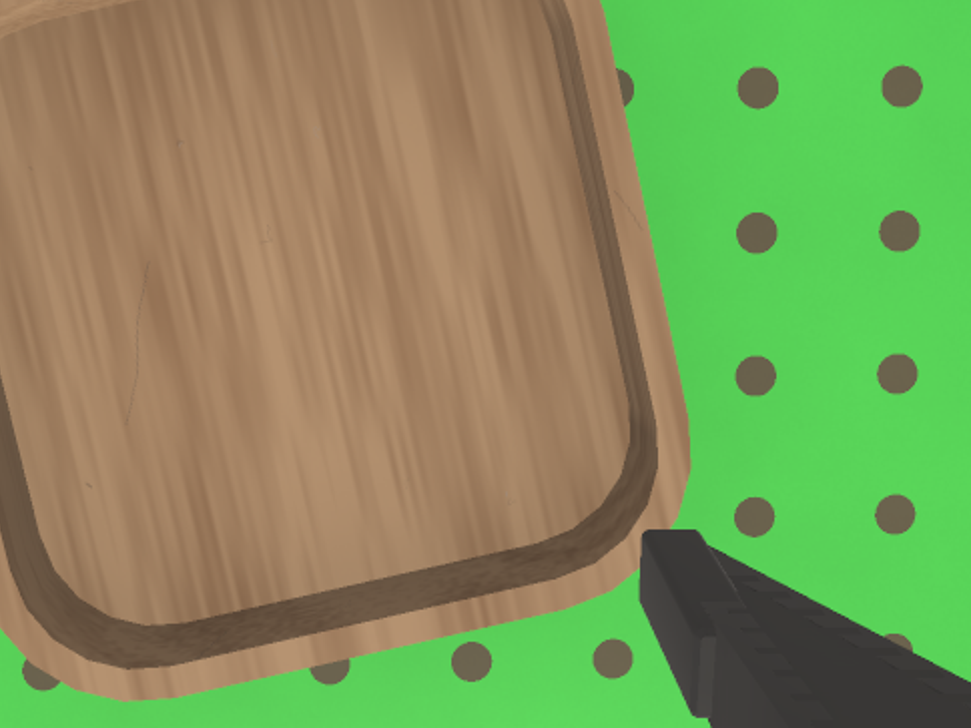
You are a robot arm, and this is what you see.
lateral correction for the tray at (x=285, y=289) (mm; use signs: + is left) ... 9
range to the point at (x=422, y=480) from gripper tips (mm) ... 100
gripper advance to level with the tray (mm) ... 99
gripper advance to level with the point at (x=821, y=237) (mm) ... 105
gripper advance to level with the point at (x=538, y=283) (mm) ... 100
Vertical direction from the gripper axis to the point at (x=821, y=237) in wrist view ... up
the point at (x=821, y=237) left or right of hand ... right
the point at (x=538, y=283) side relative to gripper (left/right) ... right
